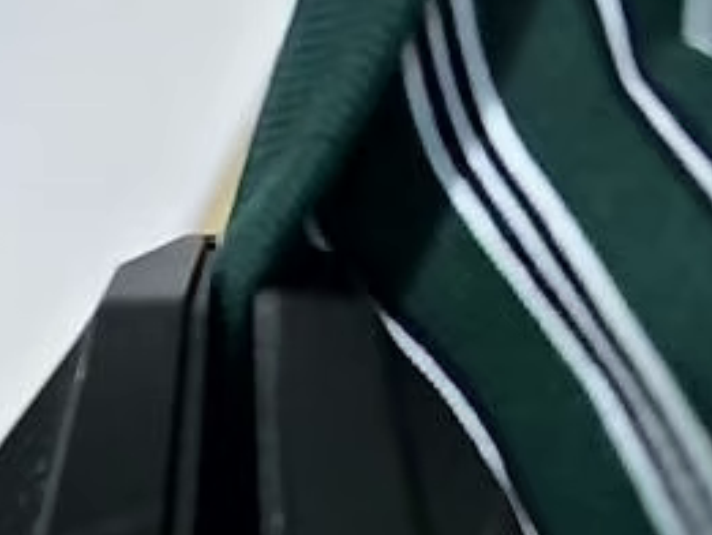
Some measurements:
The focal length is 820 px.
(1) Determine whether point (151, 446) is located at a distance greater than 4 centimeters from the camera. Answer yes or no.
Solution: yes
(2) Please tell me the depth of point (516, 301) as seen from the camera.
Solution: around 9.8 centimeters
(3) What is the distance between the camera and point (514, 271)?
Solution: around 9.8 centimeters
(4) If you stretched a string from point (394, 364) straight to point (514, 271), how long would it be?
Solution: around 3.1 centimeters
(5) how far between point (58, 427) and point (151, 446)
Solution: around 0.8 centimeters
